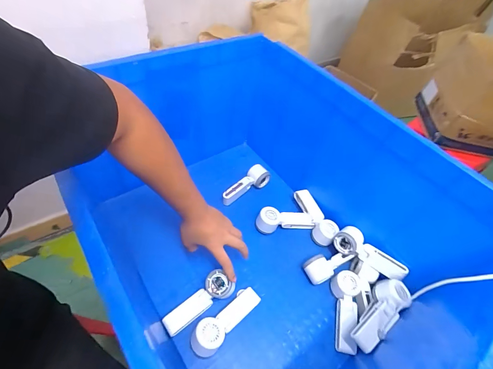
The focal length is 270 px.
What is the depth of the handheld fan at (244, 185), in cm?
78.5
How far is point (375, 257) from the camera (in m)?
0.619
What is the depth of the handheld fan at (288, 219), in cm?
72.5
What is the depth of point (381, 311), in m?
0.522
